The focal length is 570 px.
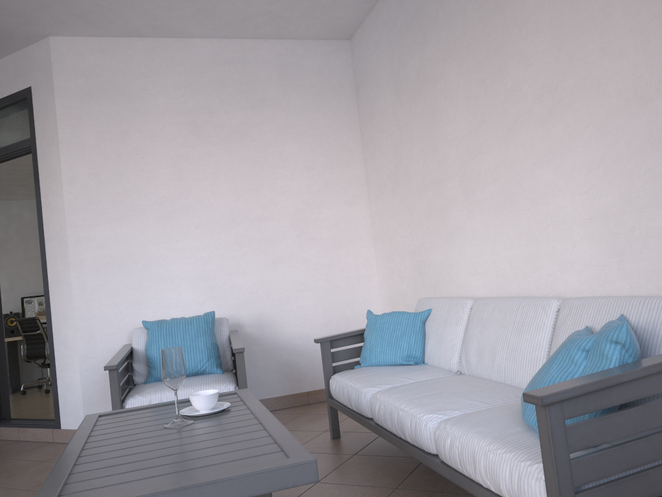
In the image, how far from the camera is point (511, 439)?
172 cm

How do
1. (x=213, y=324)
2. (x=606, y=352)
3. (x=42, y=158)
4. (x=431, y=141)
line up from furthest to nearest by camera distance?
(x=42, y=158) → (x=213, y=324) → (x=431, y=141) → (x=606, y=352)

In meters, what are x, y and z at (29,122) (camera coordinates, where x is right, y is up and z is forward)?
(-2.23, 0.93, 4.23)

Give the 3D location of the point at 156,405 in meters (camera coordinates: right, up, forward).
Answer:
(-0.77, -0.70, 2.54)

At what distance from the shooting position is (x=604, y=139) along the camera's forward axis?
224 cm

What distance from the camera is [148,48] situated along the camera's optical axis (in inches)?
170

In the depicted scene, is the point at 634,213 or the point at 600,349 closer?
the point at 600,349

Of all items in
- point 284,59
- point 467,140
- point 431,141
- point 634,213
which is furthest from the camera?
point 284,59

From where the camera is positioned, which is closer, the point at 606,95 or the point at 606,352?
the point at 606,352

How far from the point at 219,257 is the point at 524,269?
7.72 feet

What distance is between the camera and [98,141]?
416cm

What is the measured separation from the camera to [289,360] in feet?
14.5

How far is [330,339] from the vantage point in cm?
343

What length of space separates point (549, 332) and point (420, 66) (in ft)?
6.62

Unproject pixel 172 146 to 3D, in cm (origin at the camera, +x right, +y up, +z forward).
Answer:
(-119, 76, 430)

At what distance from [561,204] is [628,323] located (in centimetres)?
77

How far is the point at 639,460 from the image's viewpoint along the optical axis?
1501 mm

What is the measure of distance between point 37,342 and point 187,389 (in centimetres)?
510

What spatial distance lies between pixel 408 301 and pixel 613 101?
224 centimetres

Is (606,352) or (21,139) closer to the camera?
(606,352)

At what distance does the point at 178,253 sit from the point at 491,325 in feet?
8.11

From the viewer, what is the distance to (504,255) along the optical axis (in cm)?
295

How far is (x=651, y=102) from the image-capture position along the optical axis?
2017 millimetres
